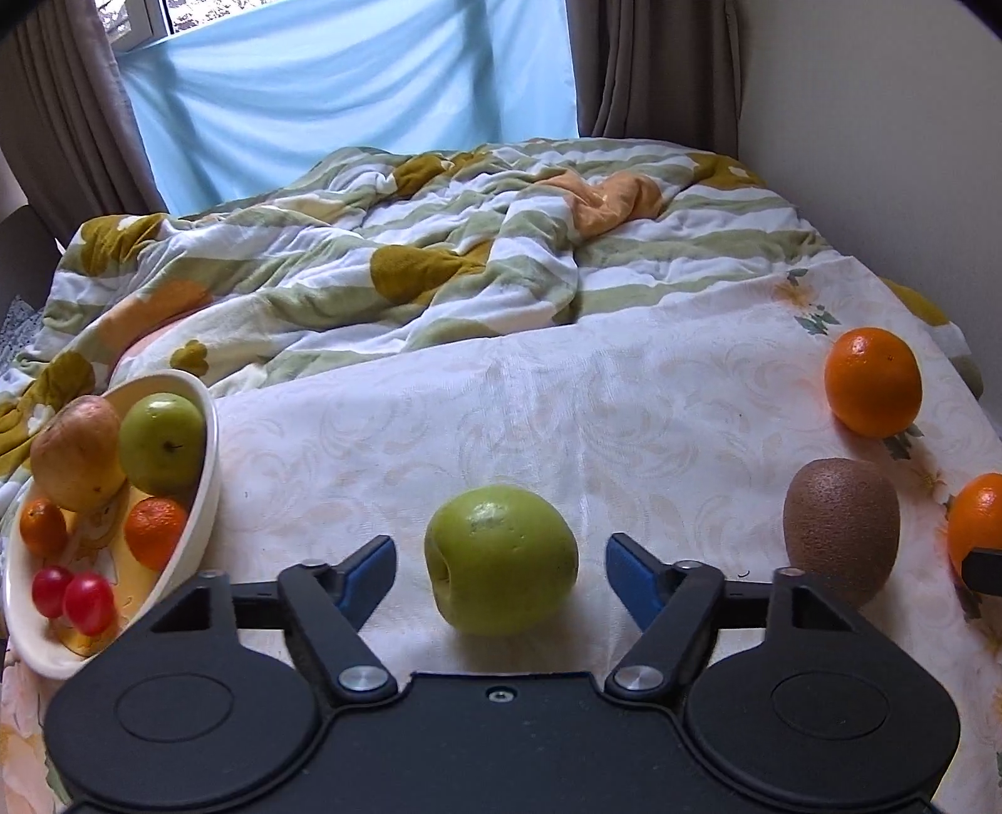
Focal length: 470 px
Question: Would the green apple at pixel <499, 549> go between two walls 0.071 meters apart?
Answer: yep

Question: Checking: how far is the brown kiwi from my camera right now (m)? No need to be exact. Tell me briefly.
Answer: 0.13 meters or so.

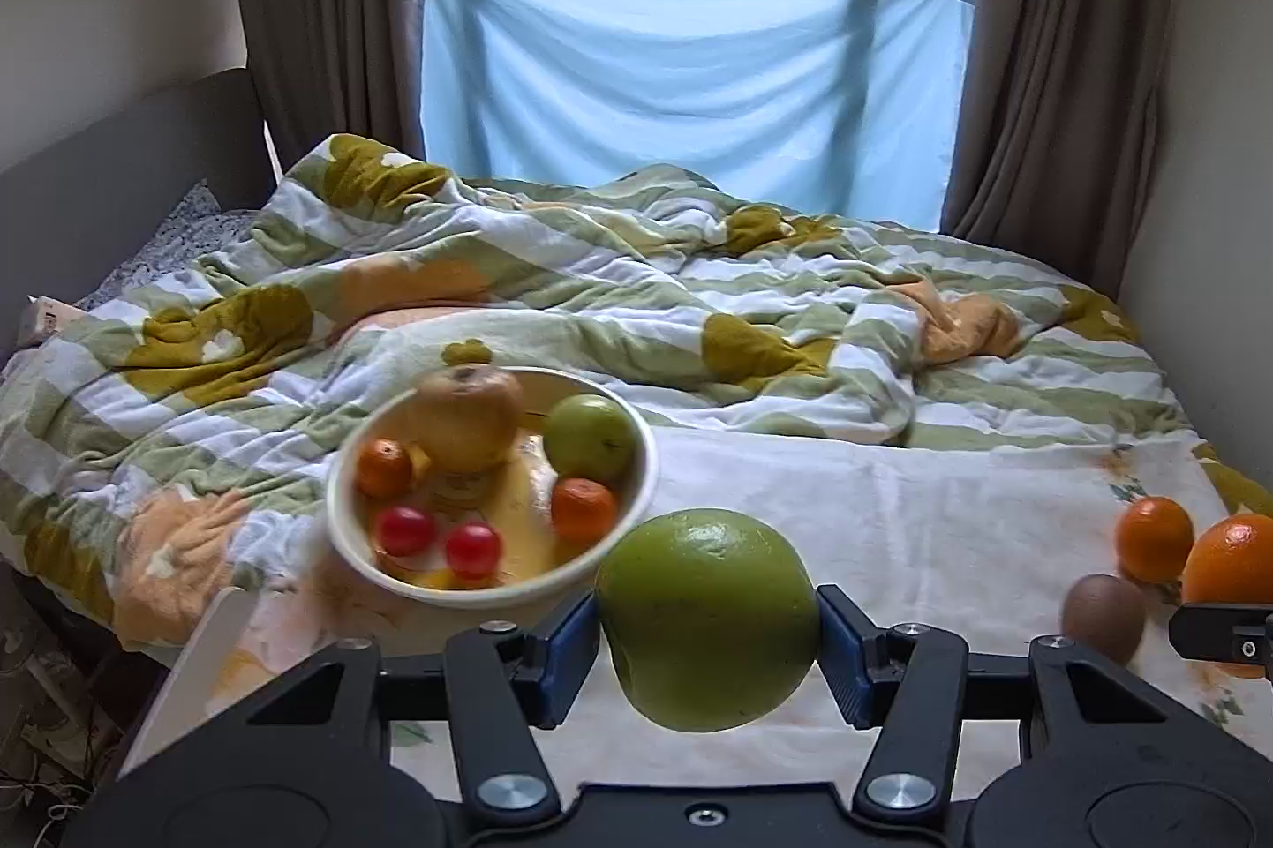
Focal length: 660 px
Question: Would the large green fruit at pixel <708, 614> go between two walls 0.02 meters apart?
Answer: nope

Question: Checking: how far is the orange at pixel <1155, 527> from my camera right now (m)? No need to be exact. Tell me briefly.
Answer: 0.34 meters or so.

